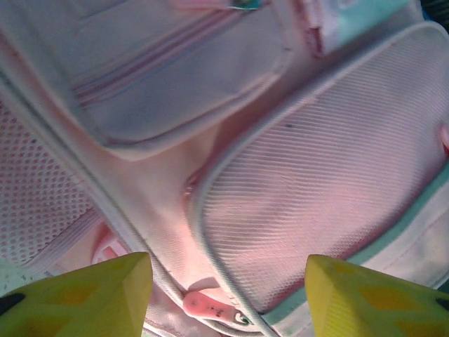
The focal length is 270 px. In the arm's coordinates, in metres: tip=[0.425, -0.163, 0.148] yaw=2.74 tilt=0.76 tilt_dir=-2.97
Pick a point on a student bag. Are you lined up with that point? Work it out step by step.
Student bag: at (316, 182)
Spot straight below the gripper: (154, 225)
Error right in the picture ~ 0.071 m
Error up in the picture ~ 0.022 m
Picture right, in the arm's axes = (cos(yaw), sin(yaw)) = (cos(2.74), sin(2.74)) = (-0.920, 0.391)
Picture up, in the arm's axes = (-sin(yaw), cos(yaw)) = (-0.391, -0.920)
Move = error right * picture right + error up * picture up = 0.071 * (-0.920, 0.391) + 0.022 * (-0.391, -0.920) = (-0.074, 0.008) m
Goal = tip + move = (0.425, -0.163) + (-0.074, 0.008) = (0.351, -0.155) m
Length of the move = sqrt((-0.074)**2 + 0.008**2) = 0.074 m
Lined up (within 0.02 m)? 0.074 >= 0.02, so no
